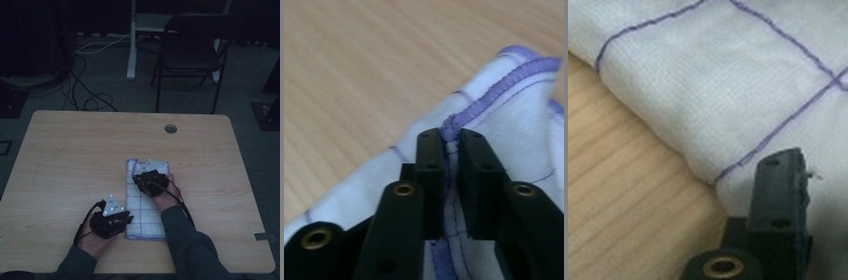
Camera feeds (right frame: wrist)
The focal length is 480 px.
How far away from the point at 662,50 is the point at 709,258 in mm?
77

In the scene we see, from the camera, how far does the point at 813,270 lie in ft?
0.293

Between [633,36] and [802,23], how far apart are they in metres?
0.049

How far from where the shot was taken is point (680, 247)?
0.109m

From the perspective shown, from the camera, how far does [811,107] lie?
0.127 metres

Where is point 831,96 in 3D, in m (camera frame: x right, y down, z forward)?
(0.034, -0.012, 0.129)

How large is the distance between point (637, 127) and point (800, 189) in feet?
0.186

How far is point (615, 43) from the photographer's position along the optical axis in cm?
13.3

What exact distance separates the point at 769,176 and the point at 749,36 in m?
0.066

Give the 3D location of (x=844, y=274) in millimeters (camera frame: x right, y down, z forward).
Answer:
(26, 26, 88)

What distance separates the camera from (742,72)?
133mm

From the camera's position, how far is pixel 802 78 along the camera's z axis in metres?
0.133

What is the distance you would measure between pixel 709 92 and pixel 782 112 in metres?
0.020

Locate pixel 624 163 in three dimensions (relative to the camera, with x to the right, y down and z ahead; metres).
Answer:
(-0.020, 0.006, 0.122)

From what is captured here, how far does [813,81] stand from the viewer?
133mm

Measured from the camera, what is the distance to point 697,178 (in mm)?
119

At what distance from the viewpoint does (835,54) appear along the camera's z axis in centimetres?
13.8
